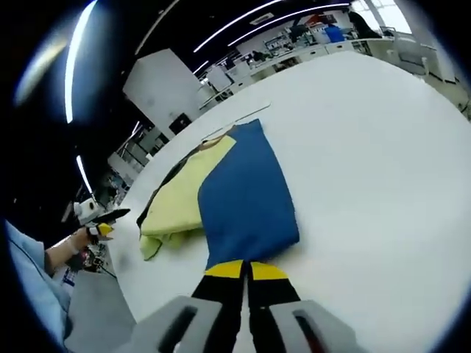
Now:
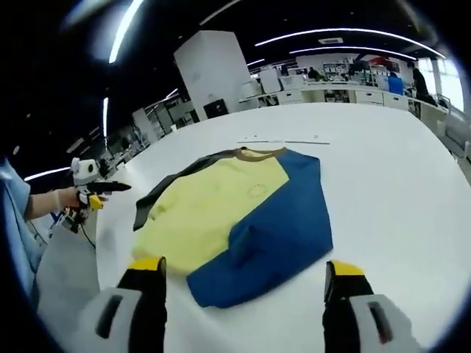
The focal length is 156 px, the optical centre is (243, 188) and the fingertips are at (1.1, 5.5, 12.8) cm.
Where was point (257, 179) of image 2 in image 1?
[216, 157]
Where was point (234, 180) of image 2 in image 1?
[200, 167]
